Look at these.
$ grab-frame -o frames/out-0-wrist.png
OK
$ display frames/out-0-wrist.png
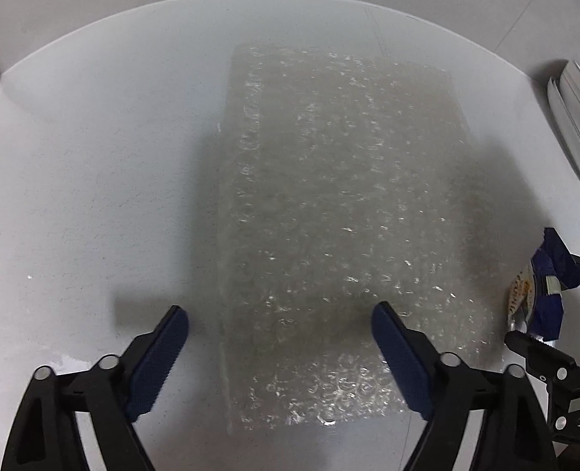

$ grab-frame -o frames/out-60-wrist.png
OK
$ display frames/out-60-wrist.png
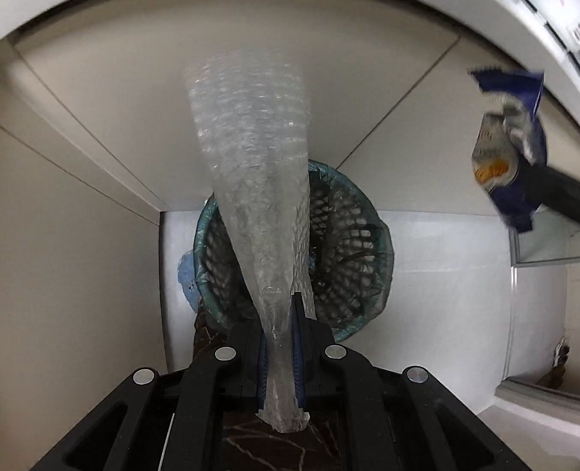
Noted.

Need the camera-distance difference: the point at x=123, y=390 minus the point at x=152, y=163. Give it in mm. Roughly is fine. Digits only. -340
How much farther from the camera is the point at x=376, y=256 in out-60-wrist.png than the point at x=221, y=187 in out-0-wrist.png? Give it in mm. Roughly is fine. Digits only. 253
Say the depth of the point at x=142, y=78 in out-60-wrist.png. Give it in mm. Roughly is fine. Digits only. 192
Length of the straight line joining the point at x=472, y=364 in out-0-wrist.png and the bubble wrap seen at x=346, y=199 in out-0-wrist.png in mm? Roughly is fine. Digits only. 130
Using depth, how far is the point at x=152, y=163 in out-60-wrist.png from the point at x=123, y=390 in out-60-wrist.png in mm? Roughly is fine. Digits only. 422
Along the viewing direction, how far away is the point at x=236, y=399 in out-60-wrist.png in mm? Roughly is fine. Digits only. 62
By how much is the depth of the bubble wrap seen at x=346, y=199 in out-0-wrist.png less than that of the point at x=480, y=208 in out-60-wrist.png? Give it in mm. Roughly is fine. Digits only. 705
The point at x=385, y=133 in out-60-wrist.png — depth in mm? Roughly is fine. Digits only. 343
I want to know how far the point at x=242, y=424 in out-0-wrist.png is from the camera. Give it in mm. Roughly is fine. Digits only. 105
